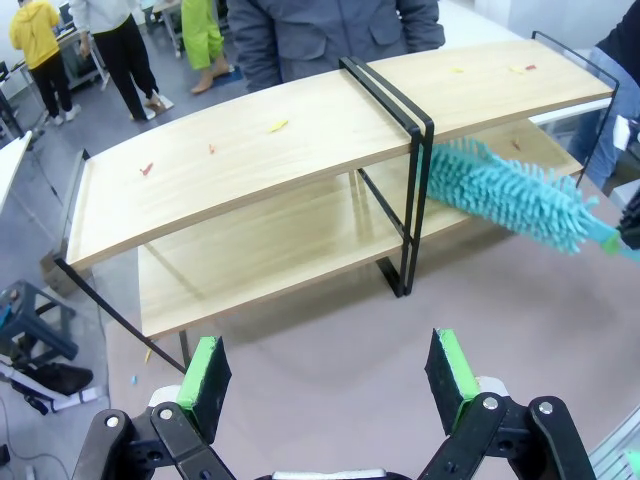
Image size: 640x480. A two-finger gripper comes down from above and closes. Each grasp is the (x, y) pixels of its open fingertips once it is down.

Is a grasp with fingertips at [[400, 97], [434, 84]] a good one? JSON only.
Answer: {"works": false, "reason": "finger_hits_object"}

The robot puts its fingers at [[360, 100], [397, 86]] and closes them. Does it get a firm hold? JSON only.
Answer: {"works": true}

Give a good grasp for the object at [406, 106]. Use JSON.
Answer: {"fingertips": [[356, 100], [411, 95]]}

